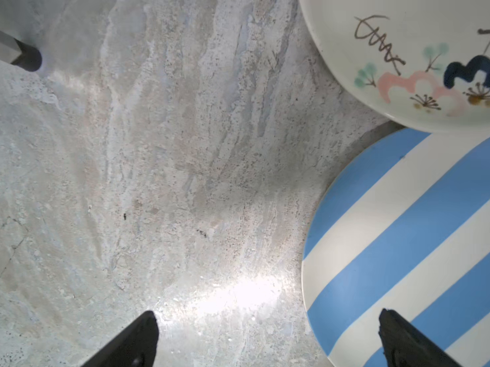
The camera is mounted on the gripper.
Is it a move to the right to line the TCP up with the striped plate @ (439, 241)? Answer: Yes
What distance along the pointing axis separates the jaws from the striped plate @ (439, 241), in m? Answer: 0.07 meters
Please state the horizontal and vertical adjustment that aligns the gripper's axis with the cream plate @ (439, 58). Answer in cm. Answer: 12 centimeters to the right, 10 centimeters up
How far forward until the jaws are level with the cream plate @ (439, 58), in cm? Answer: 11 centimeters
